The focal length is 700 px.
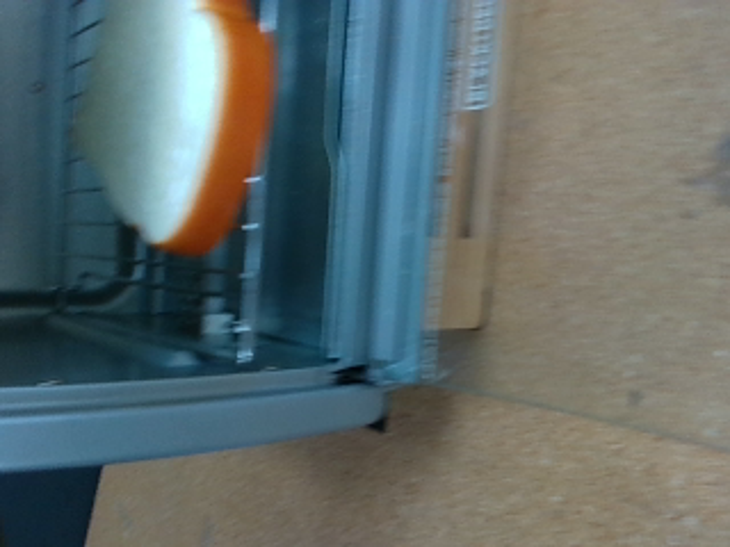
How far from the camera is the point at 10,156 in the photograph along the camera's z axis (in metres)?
0.416

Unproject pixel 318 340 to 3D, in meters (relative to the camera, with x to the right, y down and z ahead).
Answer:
(-0.027, 0.032, 0.323)

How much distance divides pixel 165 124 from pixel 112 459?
12.5 centimetres

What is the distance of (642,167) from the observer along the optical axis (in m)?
0.290

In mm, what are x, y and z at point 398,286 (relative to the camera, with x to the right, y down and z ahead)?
(9, 6, 296)

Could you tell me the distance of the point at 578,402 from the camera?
30.9 centimetres

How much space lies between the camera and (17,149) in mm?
417

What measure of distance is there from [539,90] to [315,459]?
266 mm

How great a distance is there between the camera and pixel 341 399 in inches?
11.27

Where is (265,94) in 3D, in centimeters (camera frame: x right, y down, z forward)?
(-4.0, -6.3, 24.9)

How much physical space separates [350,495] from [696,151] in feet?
0.906

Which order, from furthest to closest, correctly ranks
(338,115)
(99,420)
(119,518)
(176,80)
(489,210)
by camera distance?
1. (119,518)
2. (489,210)
3. (338,115)
4. (176,80)
5. (99,420)

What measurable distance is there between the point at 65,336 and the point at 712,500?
12.11 inches

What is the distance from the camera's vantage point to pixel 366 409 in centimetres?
29.5

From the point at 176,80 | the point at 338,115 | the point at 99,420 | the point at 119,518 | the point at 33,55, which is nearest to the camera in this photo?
the point at 99,420

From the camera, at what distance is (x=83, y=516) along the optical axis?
0.737 meters

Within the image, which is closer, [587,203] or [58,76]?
[587,203]

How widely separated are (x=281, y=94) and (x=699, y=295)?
20.4cm

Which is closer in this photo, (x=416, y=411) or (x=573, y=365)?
(x=573, y=365)

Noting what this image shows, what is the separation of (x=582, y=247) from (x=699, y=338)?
0.062 meters

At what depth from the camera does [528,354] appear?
329 millimetres

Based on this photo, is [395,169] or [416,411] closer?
[395,169]

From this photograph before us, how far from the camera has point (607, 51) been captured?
303 millimetres
